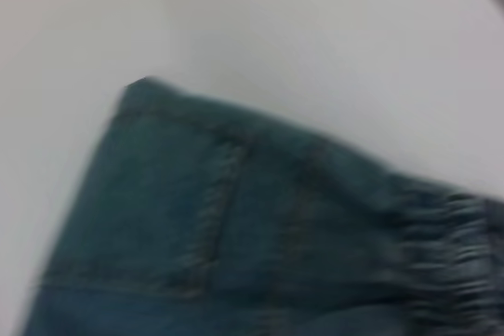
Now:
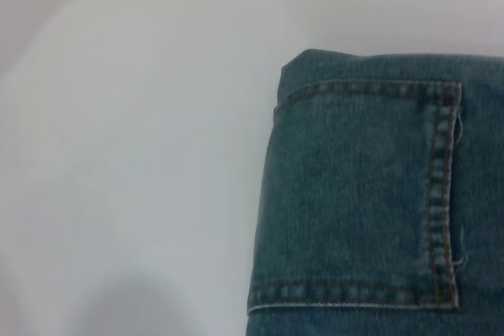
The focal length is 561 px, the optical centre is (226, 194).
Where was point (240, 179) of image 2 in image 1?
[67, 171]
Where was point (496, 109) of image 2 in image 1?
[273, 157]
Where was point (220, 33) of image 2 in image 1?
[81, 43]
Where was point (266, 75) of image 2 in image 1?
[112, 89]
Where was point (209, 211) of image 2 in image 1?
[32, 194]
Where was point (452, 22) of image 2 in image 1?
[266, 85]
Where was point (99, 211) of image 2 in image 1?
out of view
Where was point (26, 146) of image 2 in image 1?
out of view
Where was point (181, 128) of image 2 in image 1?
[25, 117]
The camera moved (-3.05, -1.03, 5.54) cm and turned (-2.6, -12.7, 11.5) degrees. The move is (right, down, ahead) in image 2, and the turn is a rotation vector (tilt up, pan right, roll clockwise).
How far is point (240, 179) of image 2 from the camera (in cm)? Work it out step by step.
In image 1: (67, 171)
Lens distortion: small
Without the rotation = (67, 171) rotated by (2.6, 12.7, -11.5) degrees = (191, 166)
Disparity in x = 191 - 240 = -49 px
Pixels from centre = 191 - 226 = -35 px
Depth = (focal length · move right - pixels from centre · move ahead) / disparity = (561 · (-3.05) - (-35) · 5.54) / (-49) = (-1711.05 - (-193.9)) / (-49) = -1517.15 / (-49) = 31.0 cm
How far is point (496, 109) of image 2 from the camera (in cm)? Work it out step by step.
In image 1: (273, 157)
Lens distortion: small
Without the rotation = (273, 157) rotated by (2.6, 12.7, -11.5) degrees = (391, 107)
Disparity in x = 391 - 496 = -105 px
Pixels from centre = 391 - 226 = 165 px
Depth = (focal length · move right - pixels from centre · move ahead) / disparity = (561 · (-3.05) - 165 · 5.54) / (-105) = (-1711.05 - 914.1) / (-105) = -2625.15 / (-105) = 25.0 cm
